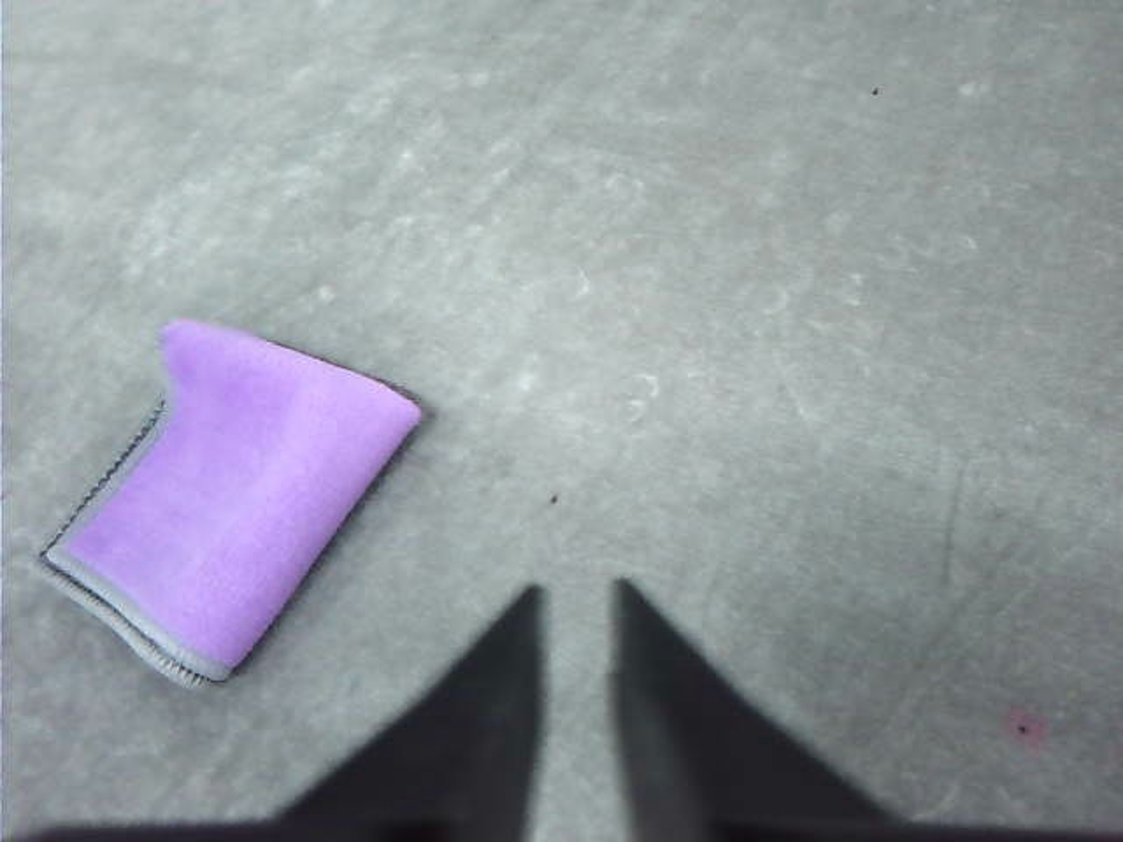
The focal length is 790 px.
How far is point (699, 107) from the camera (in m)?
0.39
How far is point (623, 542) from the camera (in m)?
0.27
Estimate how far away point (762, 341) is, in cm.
30.5
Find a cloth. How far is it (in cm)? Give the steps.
Position in the image: (236, 511)
Edges: (107, 626), (307, 354)
Size in pixels = sqrt((307 - 107)^2 + (626 - 354)^2) = 338 px
Real size: about 12.6 cm
Distance from the camera = focal length * real size / size in pixels = 790 * 12.6 / 338 = 29.4 cm
